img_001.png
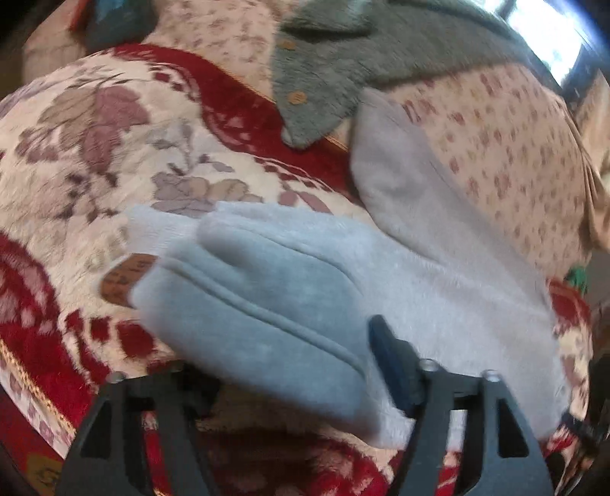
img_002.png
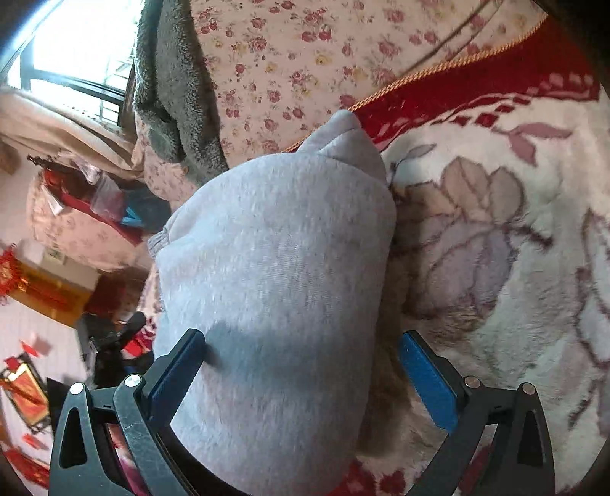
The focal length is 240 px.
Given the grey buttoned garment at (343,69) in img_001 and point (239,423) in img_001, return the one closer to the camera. point (239,423) in img_001
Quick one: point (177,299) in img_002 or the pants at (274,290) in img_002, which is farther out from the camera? point (177,299) in img_002
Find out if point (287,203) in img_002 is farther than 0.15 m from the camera nope
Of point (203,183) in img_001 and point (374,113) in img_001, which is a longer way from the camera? point (374,113) in img_001
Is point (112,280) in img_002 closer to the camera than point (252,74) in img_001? nope
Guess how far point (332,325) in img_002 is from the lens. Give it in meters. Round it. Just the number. 0.10
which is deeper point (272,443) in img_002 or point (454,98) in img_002 point (454,98) in img_002
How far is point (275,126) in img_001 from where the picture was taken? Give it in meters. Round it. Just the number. 0.35
